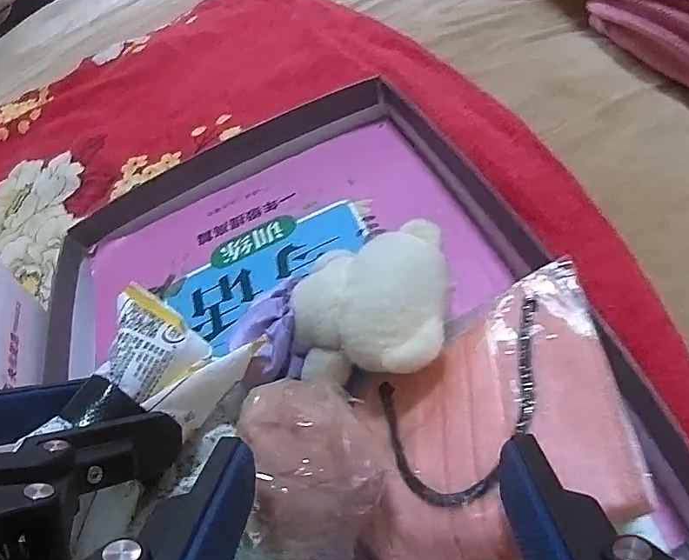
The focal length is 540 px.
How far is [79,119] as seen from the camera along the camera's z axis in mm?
516

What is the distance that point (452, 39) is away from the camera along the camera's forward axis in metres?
0.405

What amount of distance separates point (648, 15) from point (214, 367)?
1.068 feet

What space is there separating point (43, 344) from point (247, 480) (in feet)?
0.656

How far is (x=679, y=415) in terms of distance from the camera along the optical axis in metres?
0.160

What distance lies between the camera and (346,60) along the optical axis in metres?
0.403

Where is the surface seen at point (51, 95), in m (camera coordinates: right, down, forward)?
(-0.383, -0.243, 0.592)

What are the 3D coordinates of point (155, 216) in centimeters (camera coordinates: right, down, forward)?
(-12.1, -4.1, 32.5)

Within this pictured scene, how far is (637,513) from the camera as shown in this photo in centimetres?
10.3

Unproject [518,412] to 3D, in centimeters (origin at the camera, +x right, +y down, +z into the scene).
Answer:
(4.7, 3.6, 13.8)

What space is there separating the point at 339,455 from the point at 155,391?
73 mm

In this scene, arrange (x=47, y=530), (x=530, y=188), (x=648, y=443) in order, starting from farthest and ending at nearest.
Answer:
(x=530, y=188), (x=648, y=443), (x=47, y=530)

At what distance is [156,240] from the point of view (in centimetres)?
31.5

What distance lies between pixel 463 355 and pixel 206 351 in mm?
89

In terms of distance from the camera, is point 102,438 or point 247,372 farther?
point 247,372

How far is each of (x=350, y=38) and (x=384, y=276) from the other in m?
0.324

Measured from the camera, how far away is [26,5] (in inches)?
57.98

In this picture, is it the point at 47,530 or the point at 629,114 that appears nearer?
the point at 47,530

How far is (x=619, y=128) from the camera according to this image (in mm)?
272

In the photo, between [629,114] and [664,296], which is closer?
[664,296]

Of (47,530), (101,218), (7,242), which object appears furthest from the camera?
(7,242)

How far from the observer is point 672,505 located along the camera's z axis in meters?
0.137

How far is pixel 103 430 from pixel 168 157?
30.4cm
